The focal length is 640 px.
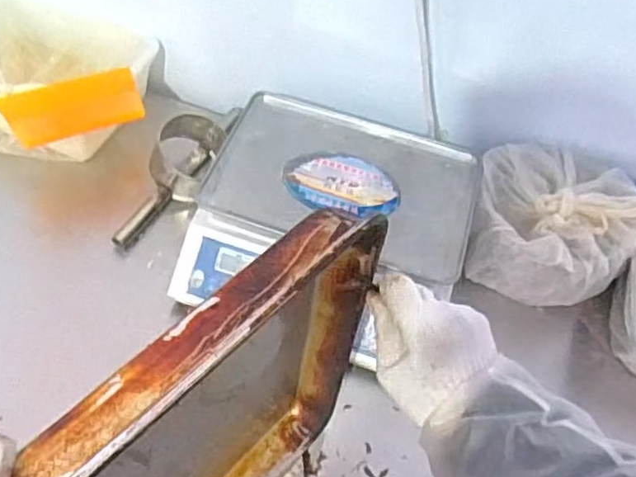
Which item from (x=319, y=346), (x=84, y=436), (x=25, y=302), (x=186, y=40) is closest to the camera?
(x=84, y=436)

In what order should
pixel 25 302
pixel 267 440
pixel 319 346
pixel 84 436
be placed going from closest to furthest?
1. pixel 84 436
2. pixel 319 346
3. pixel 267 440
4. pixel 25 302

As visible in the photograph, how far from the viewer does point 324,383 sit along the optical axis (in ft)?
2.21

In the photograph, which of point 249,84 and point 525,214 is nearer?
point 525,214

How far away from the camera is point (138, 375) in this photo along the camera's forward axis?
359 millimetres

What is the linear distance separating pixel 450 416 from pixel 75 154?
715 mm

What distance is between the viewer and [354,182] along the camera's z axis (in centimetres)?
84.4

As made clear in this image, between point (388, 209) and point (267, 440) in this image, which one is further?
point (388, 209)

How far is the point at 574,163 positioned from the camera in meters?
0.87

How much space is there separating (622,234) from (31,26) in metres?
0.93

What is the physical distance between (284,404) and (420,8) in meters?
0.50

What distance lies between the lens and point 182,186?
35.80 inches

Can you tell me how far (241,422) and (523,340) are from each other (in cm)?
40.7

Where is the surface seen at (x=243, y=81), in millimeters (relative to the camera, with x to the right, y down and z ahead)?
(-117, -247, 999)

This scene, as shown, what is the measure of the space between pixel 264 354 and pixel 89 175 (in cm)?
42.2

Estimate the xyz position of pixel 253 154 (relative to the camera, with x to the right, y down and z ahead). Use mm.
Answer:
(-86, -112, 851)

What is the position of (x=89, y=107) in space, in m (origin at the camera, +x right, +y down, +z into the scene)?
(-0.316, -0.181, 0.871)

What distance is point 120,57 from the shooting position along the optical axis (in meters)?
1.02

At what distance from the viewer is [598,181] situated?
859mm

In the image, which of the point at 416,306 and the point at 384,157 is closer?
the point at 416,306

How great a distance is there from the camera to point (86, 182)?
952 mm

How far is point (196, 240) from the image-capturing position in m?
0.79

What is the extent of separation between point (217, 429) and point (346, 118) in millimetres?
467
